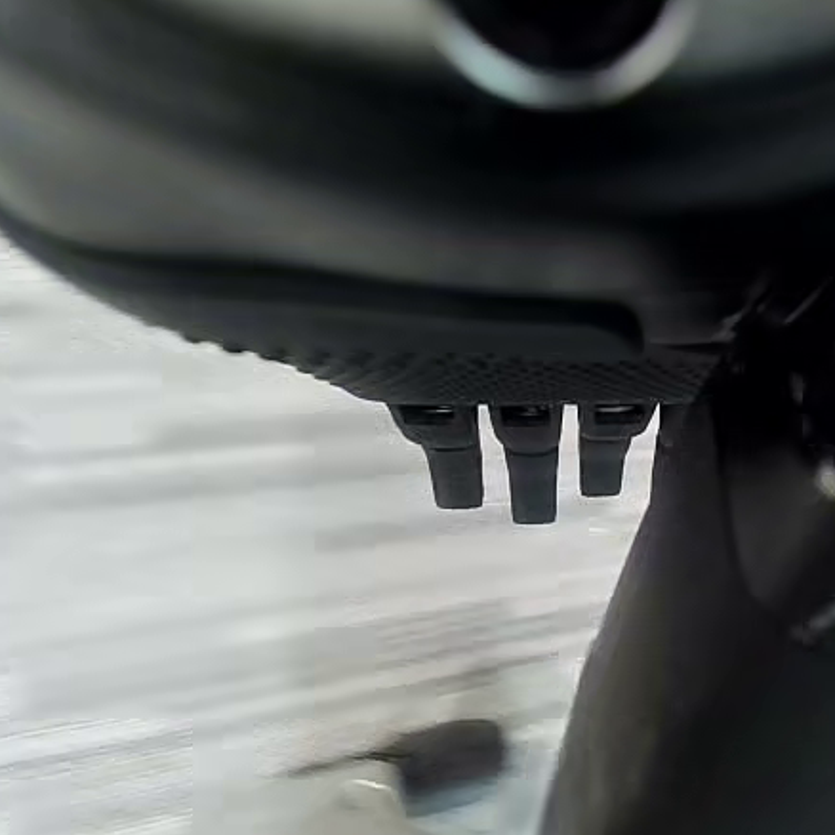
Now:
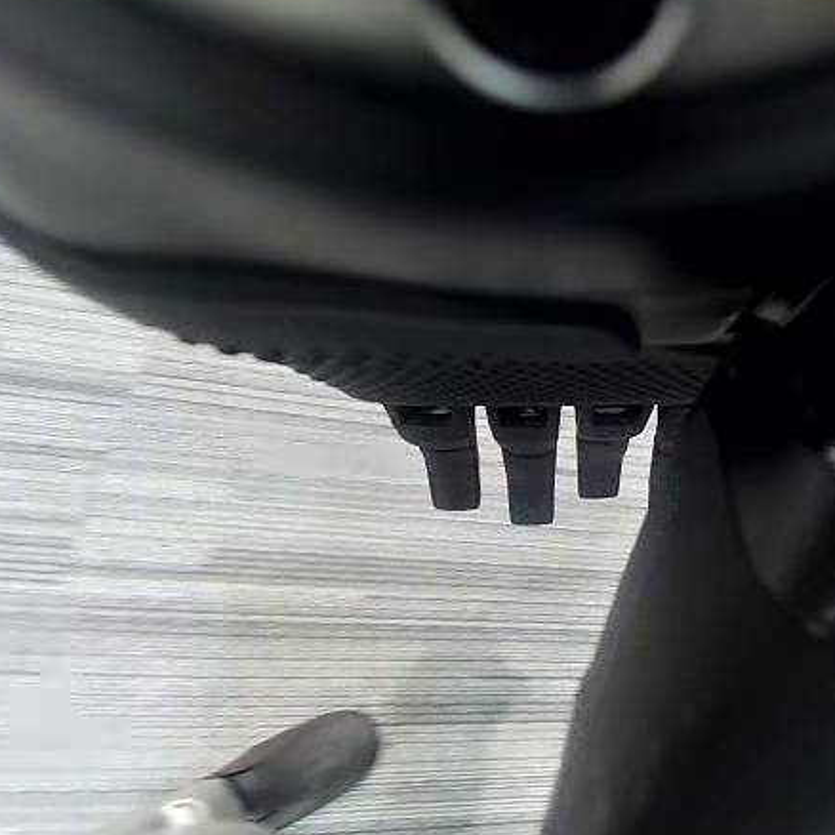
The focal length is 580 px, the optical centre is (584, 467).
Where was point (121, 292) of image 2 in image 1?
on the gripper
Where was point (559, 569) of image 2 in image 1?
hidden
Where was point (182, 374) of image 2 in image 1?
hidden
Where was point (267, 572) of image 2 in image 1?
[247, 432]
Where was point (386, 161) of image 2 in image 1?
on the gripper
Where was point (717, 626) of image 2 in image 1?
on the gripper
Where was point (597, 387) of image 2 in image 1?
on the gripper
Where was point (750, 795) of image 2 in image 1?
on the gripper
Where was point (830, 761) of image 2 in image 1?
on the gripper
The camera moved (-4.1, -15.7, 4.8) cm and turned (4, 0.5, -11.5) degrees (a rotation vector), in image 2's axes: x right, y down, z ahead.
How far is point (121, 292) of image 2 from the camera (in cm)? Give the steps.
Same point in image 1: it moves with the camera, so can't triangulate
Depth: about 6.0 cm
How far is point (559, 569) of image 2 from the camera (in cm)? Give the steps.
Same point in image 1: hidden, so can't triangulate
Depth: about 60.0 cm
